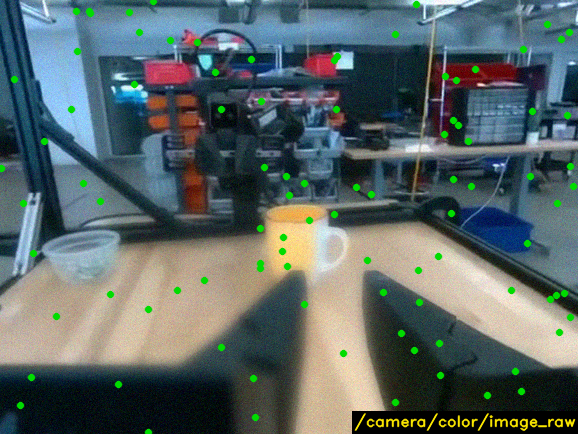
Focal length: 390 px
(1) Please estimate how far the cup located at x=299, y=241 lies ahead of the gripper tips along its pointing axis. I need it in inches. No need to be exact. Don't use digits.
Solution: fourteen inches
